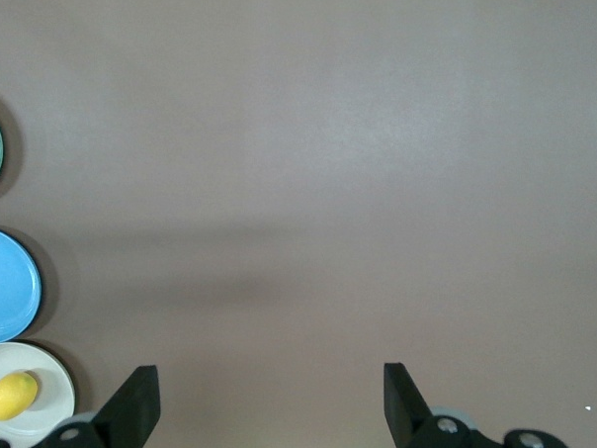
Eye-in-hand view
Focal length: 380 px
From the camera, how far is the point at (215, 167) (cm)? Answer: 59.4
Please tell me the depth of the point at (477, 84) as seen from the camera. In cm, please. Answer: 56.7
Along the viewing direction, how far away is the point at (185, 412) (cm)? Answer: 64.9
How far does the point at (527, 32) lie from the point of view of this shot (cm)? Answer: 55.5
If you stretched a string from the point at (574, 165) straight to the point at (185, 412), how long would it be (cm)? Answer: 74.6
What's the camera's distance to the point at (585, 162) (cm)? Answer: 57.8
